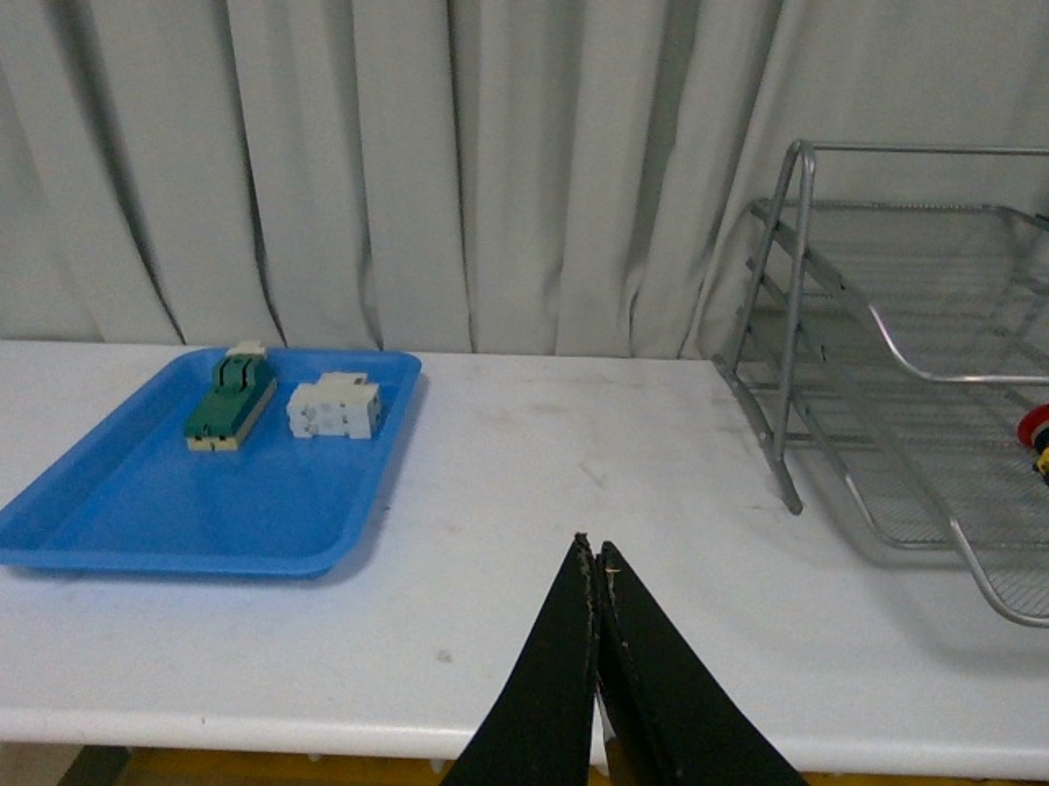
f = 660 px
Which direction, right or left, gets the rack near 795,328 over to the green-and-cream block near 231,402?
left
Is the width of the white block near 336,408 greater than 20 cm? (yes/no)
no
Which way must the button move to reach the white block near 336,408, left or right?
left
